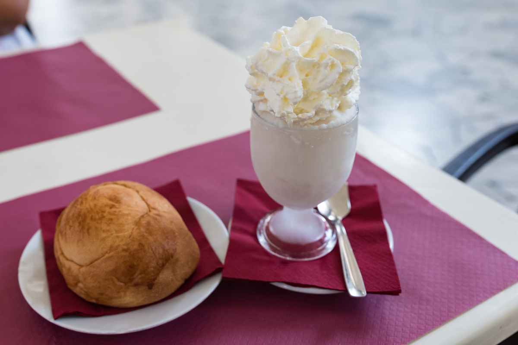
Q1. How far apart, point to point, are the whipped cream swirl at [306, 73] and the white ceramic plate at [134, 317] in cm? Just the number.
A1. 21.0

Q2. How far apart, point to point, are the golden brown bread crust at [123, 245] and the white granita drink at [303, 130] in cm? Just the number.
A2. 15.1

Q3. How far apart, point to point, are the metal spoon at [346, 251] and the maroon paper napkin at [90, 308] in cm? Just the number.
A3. 19.8

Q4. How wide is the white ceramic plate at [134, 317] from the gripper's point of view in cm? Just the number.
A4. 14.0

